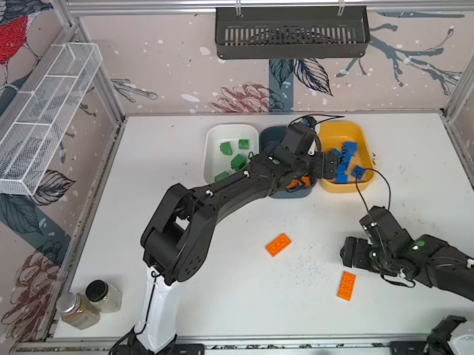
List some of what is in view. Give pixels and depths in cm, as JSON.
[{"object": "orange lego brick lone", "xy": [348, 281], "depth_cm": 85.6}, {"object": "orange lego brick tilted", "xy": [281, 242], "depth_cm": 92.0}]
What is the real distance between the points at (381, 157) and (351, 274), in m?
0.406
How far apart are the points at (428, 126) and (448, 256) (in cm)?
70.6
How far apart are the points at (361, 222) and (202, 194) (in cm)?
35.1
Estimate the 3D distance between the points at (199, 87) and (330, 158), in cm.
57.4
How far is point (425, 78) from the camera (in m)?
1.174
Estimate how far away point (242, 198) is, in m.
0.611
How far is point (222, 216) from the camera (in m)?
0.567
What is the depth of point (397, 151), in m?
1.129
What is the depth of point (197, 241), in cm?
51.1
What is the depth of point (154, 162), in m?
1.102
